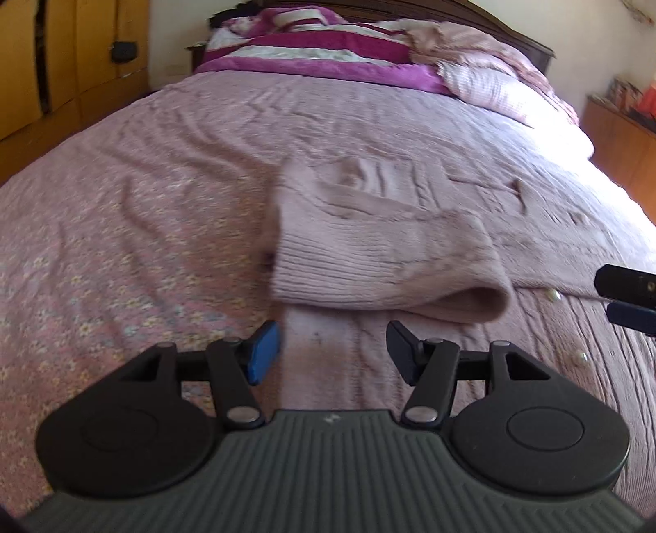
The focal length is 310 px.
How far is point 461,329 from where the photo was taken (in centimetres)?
19.1

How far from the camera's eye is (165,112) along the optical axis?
536 mm

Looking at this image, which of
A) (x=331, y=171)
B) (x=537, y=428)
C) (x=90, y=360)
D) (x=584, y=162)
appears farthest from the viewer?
(x=584, y=162)

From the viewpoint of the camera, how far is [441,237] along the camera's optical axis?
23.3cm

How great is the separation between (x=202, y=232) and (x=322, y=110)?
1.549ft

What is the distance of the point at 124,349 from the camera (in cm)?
14.7

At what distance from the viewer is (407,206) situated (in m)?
0.28

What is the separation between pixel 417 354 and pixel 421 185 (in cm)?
28.3

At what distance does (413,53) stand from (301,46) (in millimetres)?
564

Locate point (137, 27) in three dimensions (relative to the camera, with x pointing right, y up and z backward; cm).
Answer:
(-145.4, 168.9, -144.5)

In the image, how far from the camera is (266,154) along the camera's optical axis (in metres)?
0.37

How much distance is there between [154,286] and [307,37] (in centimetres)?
159.6

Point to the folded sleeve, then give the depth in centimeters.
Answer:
[381, 263], 21.2 centimeters

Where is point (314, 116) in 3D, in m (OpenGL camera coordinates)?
(-0.034, 0.266, -0.553)

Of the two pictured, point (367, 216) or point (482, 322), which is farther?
point (367, 216)

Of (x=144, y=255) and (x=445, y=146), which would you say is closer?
(x=144, y=255)

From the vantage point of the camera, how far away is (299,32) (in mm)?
1314

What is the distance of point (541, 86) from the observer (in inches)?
40.08
